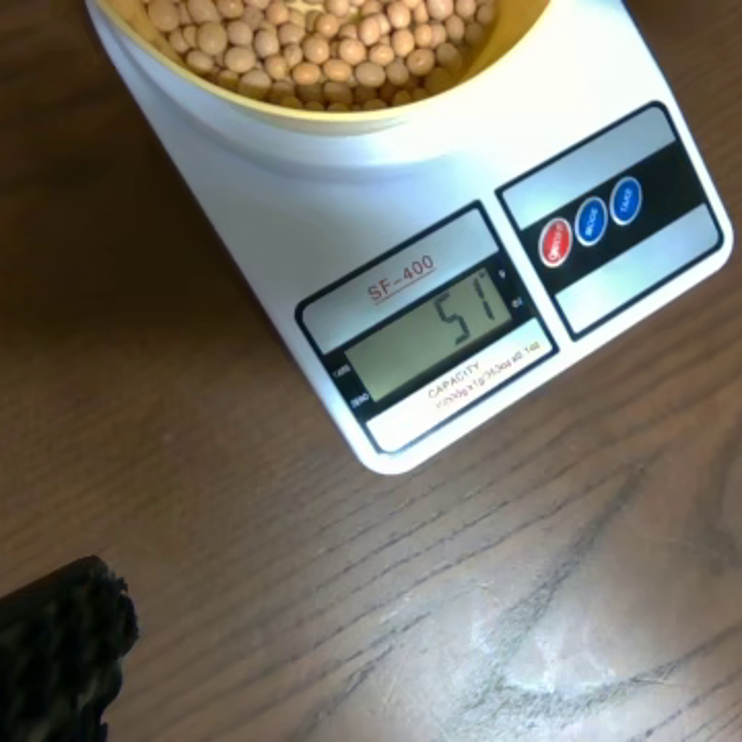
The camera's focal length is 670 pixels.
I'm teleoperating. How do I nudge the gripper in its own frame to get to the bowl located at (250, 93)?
1.9 inches to the left, 2.4 inches up, 4.2 inches forward.

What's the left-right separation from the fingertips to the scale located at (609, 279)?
2.1 inches to the right.

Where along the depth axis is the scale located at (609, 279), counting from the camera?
8.8 inches.

